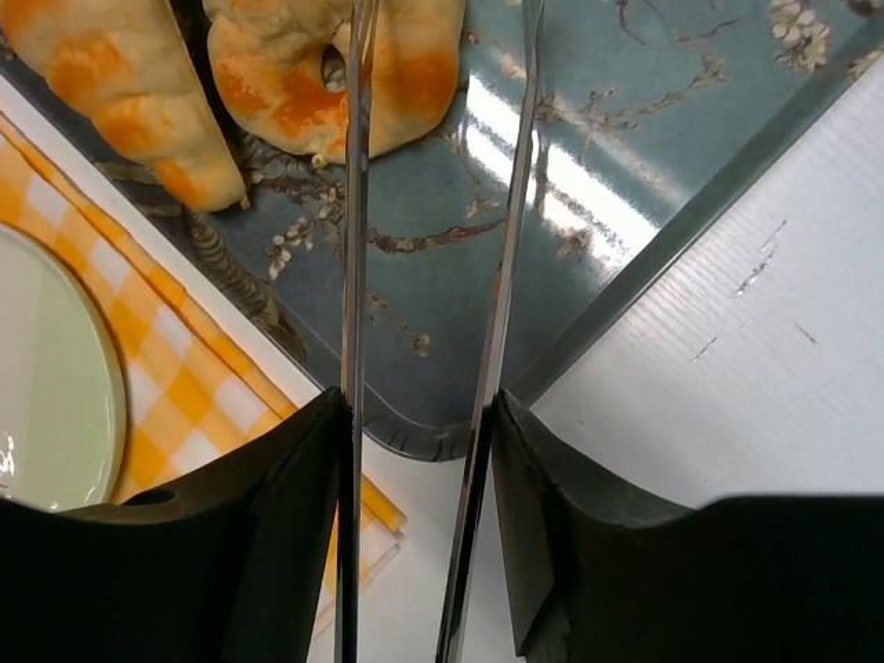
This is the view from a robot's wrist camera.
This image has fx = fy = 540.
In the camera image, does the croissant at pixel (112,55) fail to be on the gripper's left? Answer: no
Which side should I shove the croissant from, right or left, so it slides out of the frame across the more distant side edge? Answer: left
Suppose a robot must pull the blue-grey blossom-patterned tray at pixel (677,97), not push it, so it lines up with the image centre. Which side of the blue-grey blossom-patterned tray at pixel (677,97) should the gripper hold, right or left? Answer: left
